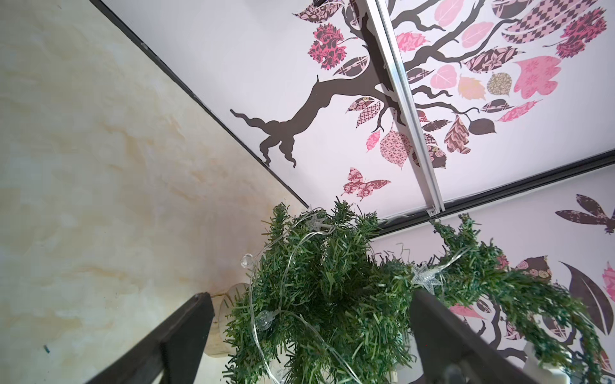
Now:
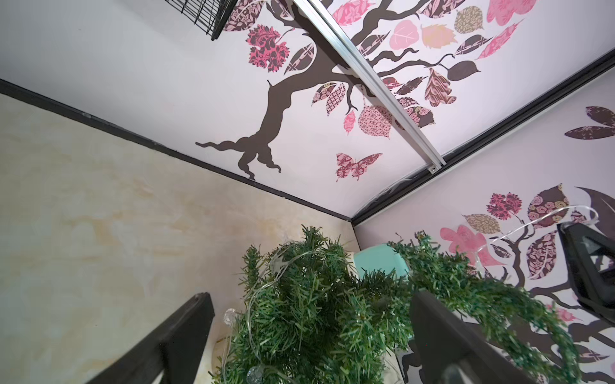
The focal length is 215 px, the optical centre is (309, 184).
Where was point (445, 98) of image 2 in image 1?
[460, 147]
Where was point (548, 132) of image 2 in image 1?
[540, 207]
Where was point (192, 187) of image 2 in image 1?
[217, 147]
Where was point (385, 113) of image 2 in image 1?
[406, 143]
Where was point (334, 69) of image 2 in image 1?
[377, 86]
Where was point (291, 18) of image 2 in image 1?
[358, 28]
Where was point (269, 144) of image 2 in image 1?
[295, 136]
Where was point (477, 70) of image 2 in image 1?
[494, 131]
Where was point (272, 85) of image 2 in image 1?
[319, 81]
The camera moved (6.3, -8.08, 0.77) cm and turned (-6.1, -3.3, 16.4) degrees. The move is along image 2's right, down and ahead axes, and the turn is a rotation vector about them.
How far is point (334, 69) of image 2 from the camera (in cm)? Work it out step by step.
Match in image 1: (377, 86)
Lens distortion: small, but non-square pixels can throw off triangulation
Depth ≈ 49.4 cm
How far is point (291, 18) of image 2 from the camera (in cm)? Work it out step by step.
Match in image 1: (358, 28)
Lens distortion: small, but non-square pixels can throw off triangulation
Depth ≈ 39.6 cm
